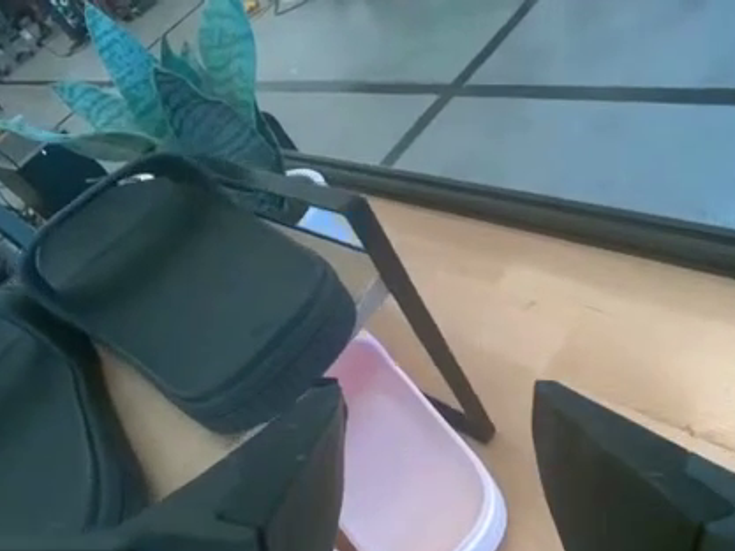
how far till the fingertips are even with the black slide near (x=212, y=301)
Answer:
10.7 centimeters more.
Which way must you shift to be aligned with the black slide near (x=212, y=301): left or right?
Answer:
Left, I think.
